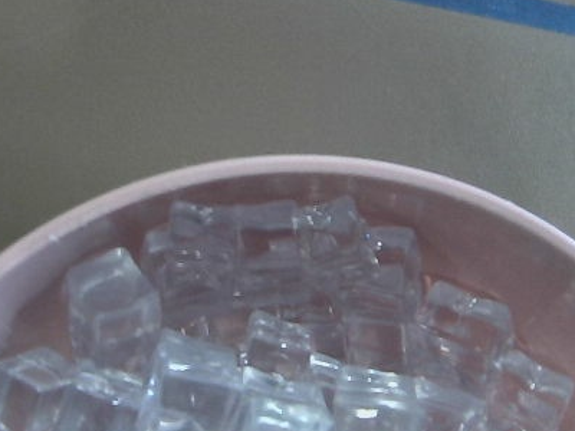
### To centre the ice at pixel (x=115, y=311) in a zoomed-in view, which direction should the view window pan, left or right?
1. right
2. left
2.

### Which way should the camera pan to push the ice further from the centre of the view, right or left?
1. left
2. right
2.

